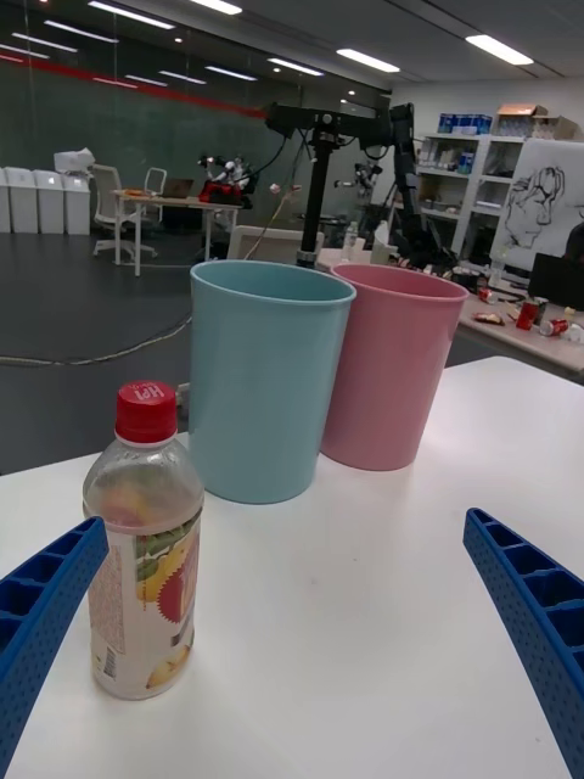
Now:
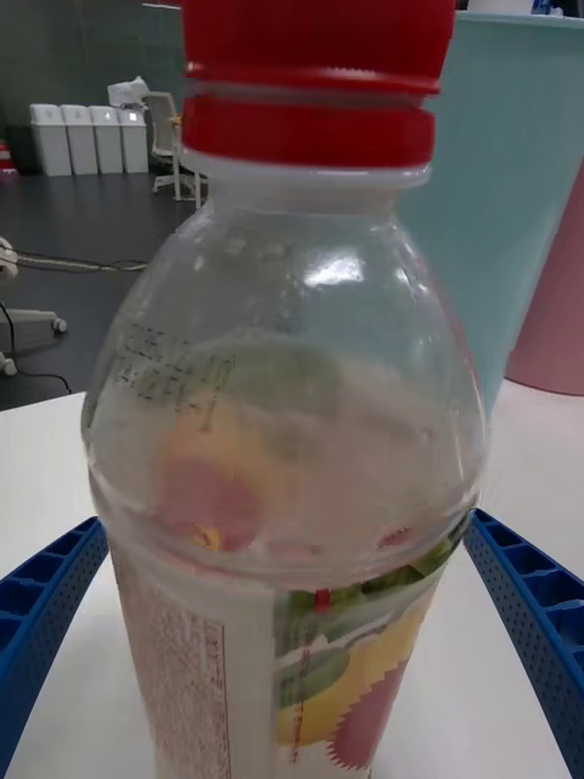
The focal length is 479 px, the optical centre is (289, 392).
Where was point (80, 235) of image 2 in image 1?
[17, 294]
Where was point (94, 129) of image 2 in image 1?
[37, 192]
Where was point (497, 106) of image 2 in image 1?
[274, 330]
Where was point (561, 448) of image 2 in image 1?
[345, 501]
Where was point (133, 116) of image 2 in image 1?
[77, 182]
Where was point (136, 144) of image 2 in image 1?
[79, 208]
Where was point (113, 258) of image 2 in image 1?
[49, 319]
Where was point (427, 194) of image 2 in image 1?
[246, 365]
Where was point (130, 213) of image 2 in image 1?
[69, 275]
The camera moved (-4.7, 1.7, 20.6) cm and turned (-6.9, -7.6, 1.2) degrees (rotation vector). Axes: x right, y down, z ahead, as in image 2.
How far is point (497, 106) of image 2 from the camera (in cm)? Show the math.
Same point in image 1: (274, 330)
Lens distortion: small
With the camera's turn undone = (274, 330) rotated by (6.9, 7.6, -1.2) degrees = (336, 269)
Disparity in y = 269 - 106 = 163 px
Pixels from centre = 269 - 392 = -123 px
Depth = (focal length · move down - pixels from centre · move ahead) / disparity = (479 · 1.7 - (-123) · 20.6) / 163 = (814.3 - (-2533.8)) / 163 = 3348.1 / 163 = 20.5 cm
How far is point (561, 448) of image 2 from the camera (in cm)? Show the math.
Same point in image 1: (345, 501)
Lens distortion: small
With the camera's turn undone = (345, 501) rotated by (6.9, 7.6, -1.2) degrees = (411, 442)
Disparity in x = 411 - 561 = -150 px
Pixels from centre = 411 - 289 = 122 px
Depth = (focal length · move right - pixels from centre · move ahead) / disparity = (479 · (-4.7) - 122 · 20.6) / (-150) = (-2251.3 - 2513.2) / (-150) = -4764.5 / (-150) = 31.8 cm
